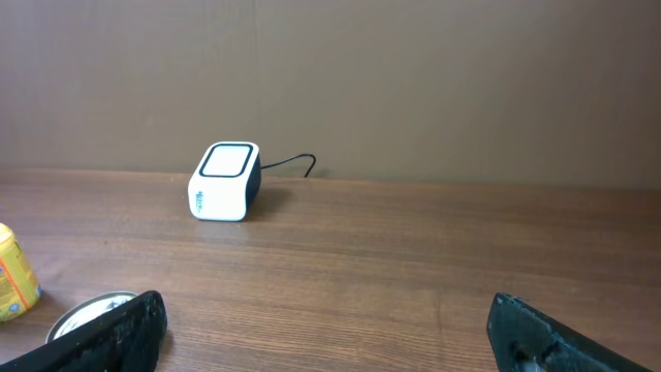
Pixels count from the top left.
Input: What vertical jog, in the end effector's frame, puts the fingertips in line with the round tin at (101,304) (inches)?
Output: down 6.3 in
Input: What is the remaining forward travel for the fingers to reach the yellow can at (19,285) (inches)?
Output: around 7.5 in
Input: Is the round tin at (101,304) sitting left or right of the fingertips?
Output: left
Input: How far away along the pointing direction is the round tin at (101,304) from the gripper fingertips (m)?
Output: around 0.163 m
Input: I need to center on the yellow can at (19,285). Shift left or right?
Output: left
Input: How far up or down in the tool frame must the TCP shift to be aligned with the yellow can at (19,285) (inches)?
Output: down 6.4 in
